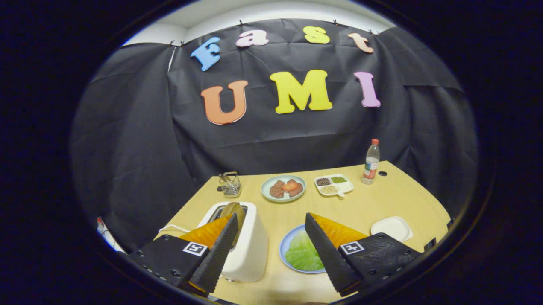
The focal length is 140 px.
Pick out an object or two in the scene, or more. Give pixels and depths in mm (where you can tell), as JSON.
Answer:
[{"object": "clear plastic bottle", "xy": [371, 162]}, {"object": "pale wooden table", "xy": [383, 199], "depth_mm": 387}, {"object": "divided white dish", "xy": [334, 184], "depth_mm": 567}, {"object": "small wire basket", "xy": [230, 184]}]

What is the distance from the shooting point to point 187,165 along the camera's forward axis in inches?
34.11

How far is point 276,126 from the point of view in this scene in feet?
2.750

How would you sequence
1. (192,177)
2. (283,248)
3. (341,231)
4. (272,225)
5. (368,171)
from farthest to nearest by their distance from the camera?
(192,177)
(368,171)
(272,225)
(283,248)
(341,231)

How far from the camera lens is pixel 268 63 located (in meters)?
0.709

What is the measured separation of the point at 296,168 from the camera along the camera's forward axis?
0.900m

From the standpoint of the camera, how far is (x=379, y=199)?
15.61 inches

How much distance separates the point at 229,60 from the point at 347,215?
1176 millimetres

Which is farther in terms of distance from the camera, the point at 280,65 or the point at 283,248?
the point at 280,65

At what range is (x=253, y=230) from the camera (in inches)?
8.47

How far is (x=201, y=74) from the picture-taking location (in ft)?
2.406

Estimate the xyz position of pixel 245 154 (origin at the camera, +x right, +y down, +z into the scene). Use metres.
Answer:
(-0.169, 0.015, 0.884)

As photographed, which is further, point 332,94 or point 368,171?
point 332,94

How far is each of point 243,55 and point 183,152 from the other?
2.903 feet

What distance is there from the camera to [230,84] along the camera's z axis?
0.765 metres

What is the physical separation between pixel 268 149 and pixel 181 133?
633 mm

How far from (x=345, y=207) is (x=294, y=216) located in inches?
7.73

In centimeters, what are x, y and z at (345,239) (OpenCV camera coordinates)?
(5.8, 7.9, 7.5)
